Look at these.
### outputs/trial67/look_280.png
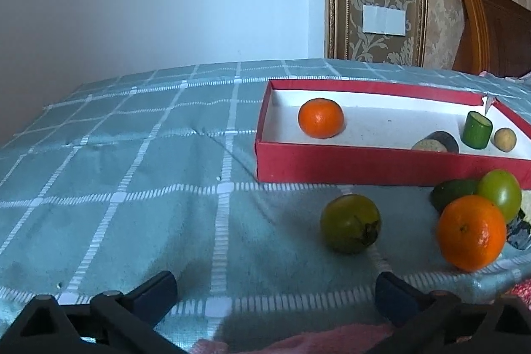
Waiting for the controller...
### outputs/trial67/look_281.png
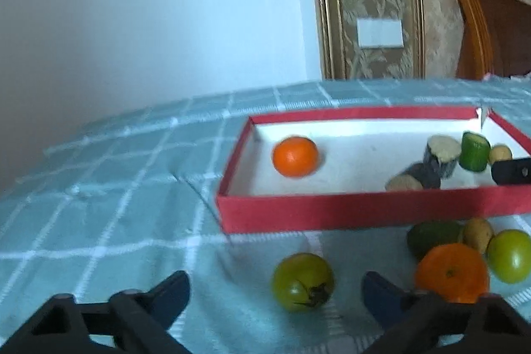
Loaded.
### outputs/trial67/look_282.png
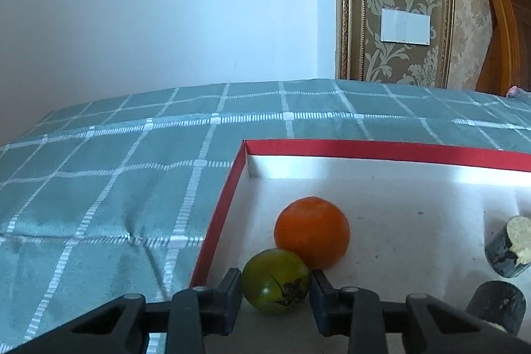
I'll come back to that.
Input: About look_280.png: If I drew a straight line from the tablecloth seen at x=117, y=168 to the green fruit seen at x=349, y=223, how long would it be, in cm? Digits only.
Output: 21.8
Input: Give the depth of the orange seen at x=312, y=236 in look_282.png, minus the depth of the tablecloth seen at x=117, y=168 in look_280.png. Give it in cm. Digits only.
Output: -9.6
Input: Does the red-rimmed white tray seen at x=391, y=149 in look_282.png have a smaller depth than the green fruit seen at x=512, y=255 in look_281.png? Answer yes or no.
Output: no
